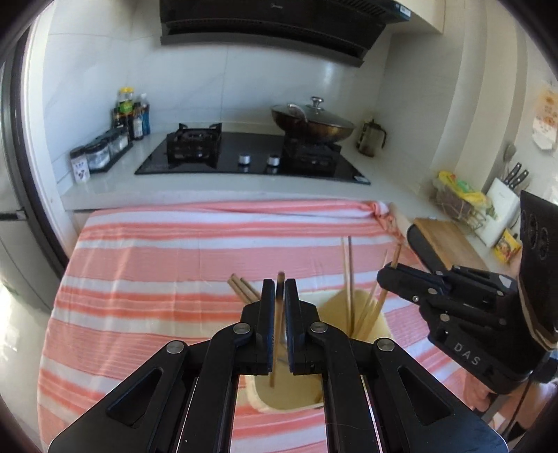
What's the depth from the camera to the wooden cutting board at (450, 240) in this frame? 46.8 centimetres
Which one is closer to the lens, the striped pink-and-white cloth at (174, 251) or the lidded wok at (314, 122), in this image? The striped pink-and-white cloth
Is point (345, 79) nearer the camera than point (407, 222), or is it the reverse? Point (407, 222)
